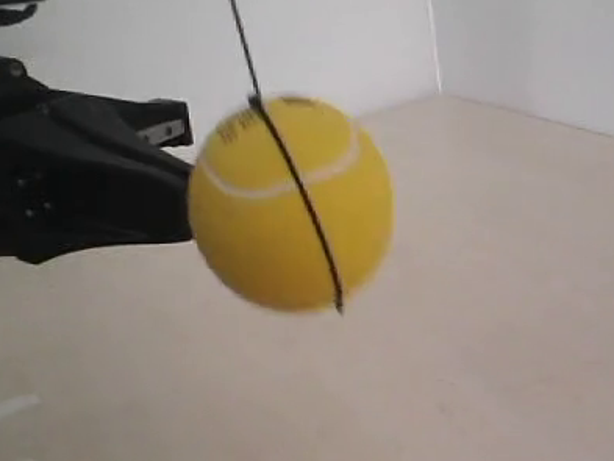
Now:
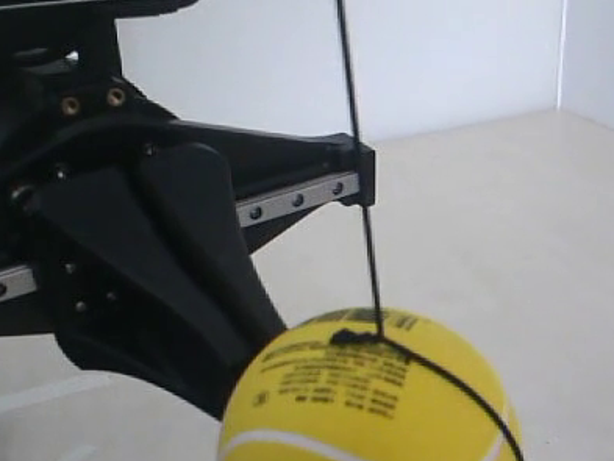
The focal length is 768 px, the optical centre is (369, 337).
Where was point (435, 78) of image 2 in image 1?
[319, 78]
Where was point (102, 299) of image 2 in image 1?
moved
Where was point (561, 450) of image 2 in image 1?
[462, 391]
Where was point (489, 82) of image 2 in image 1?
[372, 75]
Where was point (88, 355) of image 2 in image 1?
moved
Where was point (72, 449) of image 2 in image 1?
out of view
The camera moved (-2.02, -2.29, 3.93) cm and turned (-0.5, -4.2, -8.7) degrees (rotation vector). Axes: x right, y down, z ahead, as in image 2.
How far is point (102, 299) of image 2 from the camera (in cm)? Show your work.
Same point in image 1: it moved, so can't triangulate
Depth ≈ 19.4 cm
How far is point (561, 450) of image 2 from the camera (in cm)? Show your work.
Same point in image 1: (462, 391)
Lens distortion: small
Corrected for the turn = (462, 391) rotated by (0.5, 4.2, 8.7) degrees = (511, 403)
Parallax in x = 511 - 561 = -50 px
Pixels from centre = 511 - 369 = 142 px
Depth = (focal length * move right - pixels from centre * move ahead) / parallax = (768 * (-2.02) - 142 * 3.93) / (-50) = (-1551.36 - 558.06) / (-50) = -2109.42 / (-50) = 42.2 cm
